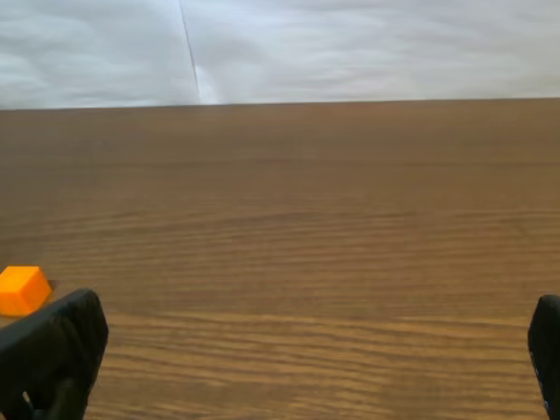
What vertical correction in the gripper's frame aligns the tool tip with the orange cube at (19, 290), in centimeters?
down by 14.5 centimeters
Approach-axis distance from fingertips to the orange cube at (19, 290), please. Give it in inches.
6.5 inches
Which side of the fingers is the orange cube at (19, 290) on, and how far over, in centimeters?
left by 21.8 centimeters
